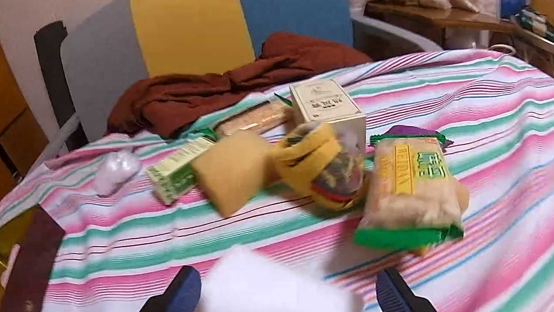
- To pick up the yellow foam sponge block seen at 232,171, how wide is it across?
- Best guess: 6.9 centimetres.
- How far does the yellow foam sponge block seen at 232,171 lie from the point of view of this shot?
- Roughly 21.8 centimetres from the viewpoint.
- Depth estimate for the small cream box, please.
- Roughly 24.3 centimetres from the viewpoint.
